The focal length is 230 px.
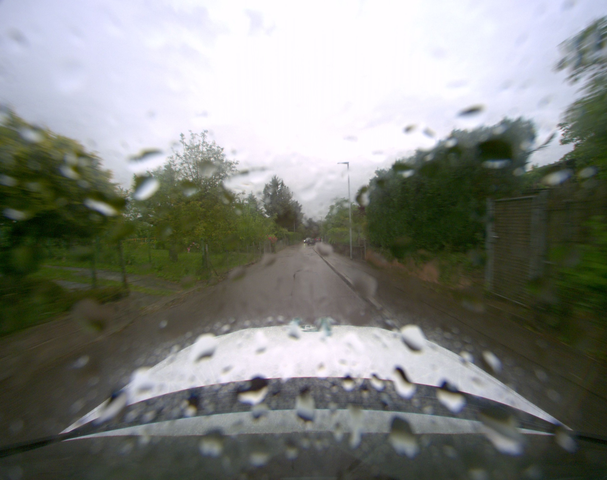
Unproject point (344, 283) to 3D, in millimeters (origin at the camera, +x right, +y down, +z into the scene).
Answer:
(1239, 1492, 7698)

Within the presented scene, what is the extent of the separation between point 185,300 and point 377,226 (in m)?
6.88

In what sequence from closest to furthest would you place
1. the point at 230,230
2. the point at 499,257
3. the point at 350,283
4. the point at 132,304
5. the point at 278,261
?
the point at 499,257 → the point at 132,304 → the point at 350,283 → the point at 230,230 → the point at 278,261

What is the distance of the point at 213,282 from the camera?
7888 millimetres

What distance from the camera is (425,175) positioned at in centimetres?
505

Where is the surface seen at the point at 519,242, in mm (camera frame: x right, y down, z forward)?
(3391, 69, 3640)

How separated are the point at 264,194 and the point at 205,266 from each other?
178 ft

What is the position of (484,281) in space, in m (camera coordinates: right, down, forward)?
(3.37, 0.81, 4.34)

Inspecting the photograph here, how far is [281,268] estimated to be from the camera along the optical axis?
12.4m

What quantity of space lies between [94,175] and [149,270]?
5595 mm

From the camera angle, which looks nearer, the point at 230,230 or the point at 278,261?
the point at 230,230

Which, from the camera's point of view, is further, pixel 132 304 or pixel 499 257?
pixel 132 304

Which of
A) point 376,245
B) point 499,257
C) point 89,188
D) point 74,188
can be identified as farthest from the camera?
point 376,245

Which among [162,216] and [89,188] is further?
[162,216]

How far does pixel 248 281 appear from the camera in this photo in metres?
8.29

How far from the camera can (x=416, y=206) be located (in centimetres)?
578

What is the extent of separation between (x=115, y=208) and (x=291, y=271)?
26.1 ft

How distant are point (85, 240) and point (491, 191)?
7.28 meters

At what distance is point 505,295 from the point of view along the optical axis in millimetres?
3898

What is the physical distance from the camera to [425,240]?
583 centimetres

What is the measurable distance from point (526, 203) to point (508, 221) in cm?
37

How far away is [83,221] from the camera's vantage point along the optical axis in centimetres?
316

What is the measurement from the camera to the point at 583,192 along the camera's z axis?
2.83 meters
